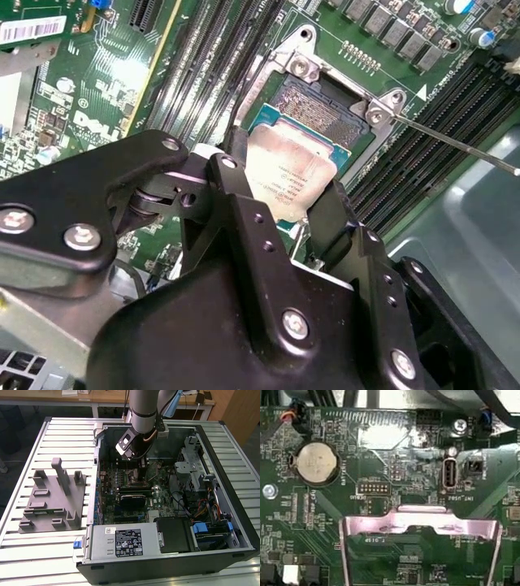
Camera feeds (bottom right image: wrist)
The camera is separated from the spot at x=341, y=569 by 18.8 cm.
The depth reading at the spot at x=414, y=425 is 19.9 cm.
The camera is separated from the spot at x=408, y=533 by 18.9 cm.
